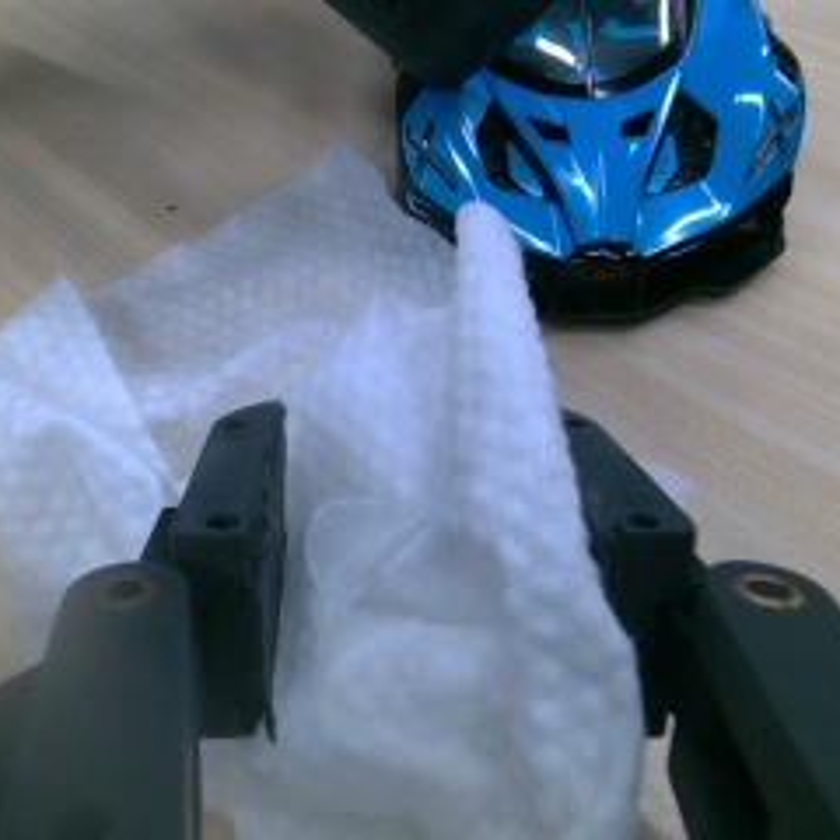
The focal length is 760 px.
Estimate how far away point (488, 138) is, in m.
0.127
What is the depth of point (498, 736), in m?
0.071
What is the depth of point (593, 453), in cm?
8.2
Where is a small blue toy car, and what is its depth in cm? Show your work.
Location: (617, 131)
Edge pixels: (400, 161), (792, 161)
Size in the image = 792 − 400 = 392 px
Actual size ≈ 6.1 cm
Distance = focal length × actual size / size in the image = 760 × 6.1 / 392 = 11.8 cm
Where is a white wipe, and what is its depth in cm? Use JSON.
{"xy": [460, 708], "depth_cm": 7.3}
